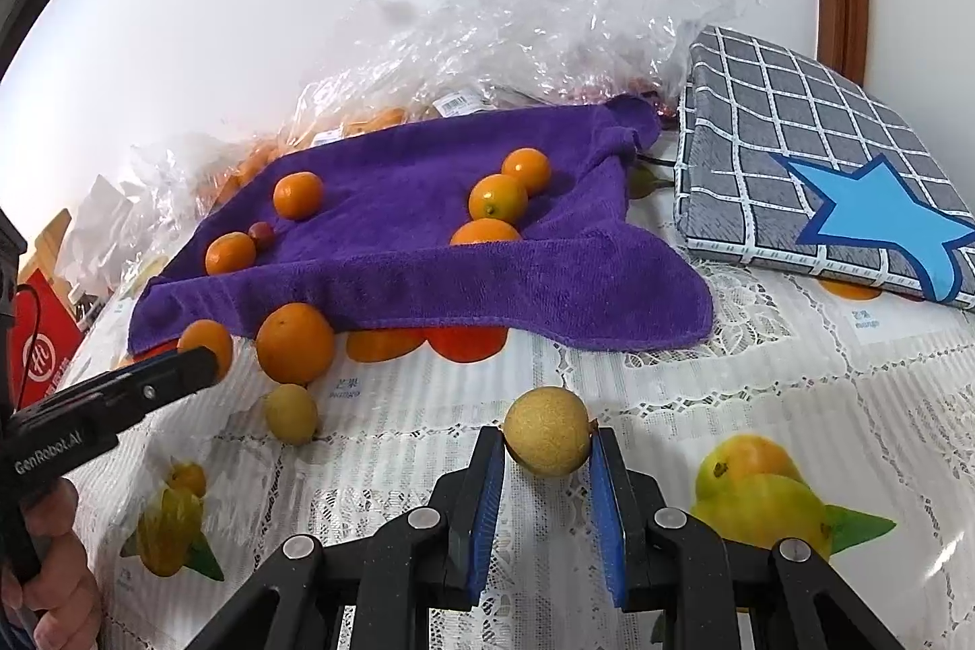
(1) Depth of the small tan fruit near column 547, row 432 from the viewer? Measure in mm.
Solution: 112 mm
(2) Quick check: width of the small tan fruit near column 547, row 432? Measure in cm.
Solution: 2.6 cm
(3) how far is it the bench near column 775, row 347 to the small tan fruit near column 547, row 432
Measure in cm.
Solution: 10.9 cm
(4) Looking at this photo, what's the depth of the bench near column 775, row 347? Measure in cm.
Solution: 15.8 cm
